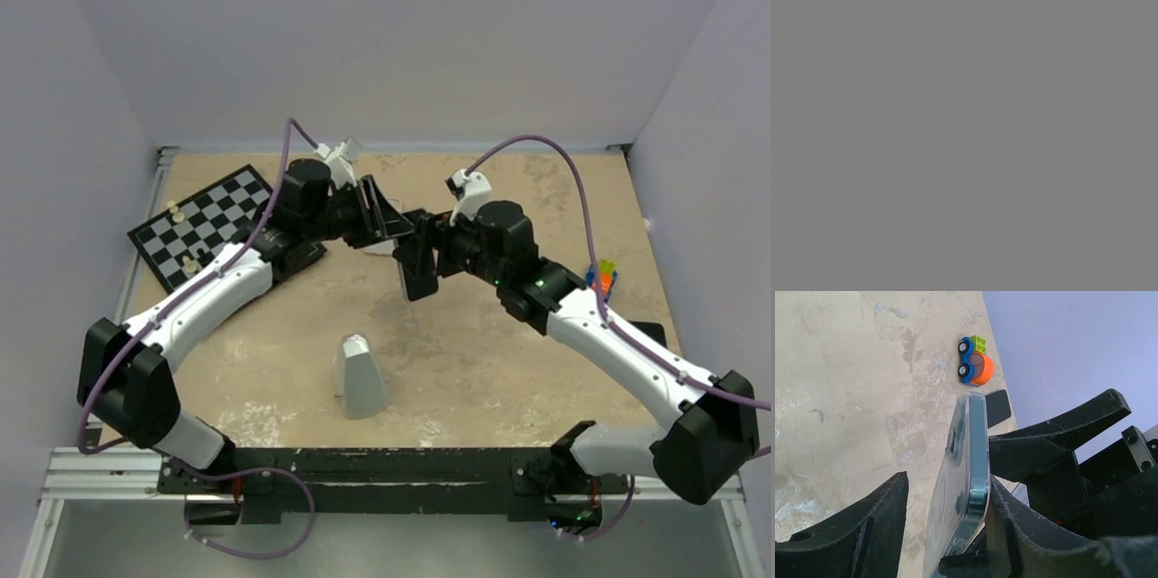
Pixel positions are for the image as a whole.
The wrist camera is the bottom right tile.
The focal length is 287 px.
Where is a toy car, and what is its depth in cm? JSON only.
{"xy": [974, 360], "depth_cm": 56.1}
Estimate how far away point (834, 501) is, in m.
0.35
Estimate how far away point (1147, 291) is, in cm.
52.3
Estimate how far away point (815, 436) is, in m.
0.34
